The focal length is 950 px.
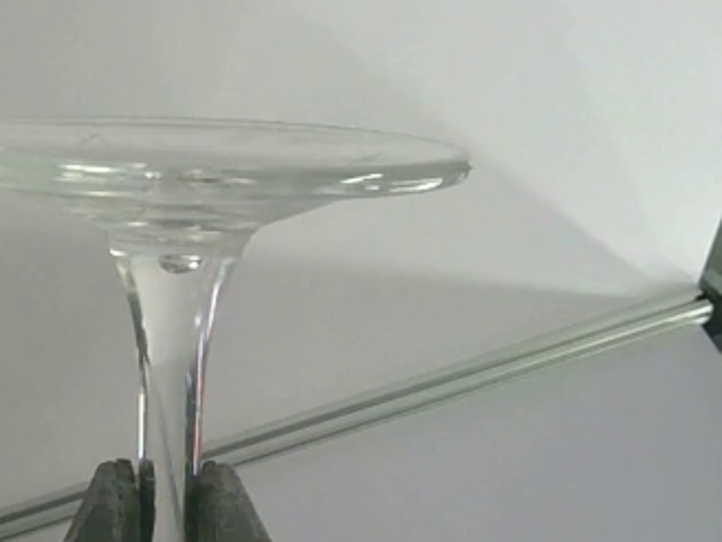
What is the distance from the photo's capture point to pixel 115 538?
0.343 feet

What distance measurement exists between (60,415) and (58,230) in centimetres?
25.2

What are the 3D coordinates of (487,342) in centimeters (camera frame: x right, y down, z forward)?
(13.1, 7.9, 106.3)

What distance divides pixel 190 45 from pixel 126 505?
574 millimetres

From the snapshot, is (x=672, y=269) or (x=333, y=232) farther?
(x=672, y=269)

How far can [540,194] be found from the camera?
0.908m

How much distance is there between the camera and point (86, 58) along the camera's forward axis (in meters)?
0.630

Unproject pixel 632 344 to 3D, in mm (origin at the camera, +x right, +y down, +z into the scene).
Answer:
(289, 84, 1101)

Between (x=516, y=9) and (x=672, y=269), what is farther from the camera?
(x=672, y=269)

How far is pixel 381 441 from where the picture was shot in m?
1.046

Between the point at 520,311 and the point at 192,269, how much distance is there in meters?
0.943

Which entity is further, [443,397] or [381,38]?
[443,397]

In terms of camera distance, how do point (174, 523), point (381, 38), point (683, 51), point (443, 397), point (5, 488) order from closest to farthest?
point (174, 523) < point (381, 38) < point (683, 51) < point (5, 488) < point (443, 397)

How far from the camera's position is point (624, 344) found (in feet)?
3.614

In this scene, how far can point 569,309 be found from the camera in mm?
1064

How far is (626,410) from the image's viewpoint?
3.468 feet

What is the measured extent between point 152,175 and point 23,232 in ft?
2.143

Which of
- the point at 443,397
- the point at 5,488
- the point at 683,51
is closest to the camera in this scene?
the point at 683,51

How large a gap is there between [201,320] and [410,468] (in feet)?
3.072

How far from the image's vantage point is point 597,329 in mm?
1097

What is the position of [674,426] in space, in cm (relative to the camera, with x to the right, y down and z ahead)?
(31.9, 16.4, 104.4)

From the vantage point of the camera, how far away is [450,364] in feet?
3.518

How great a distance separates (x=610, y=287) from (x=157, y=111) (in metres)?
0.571
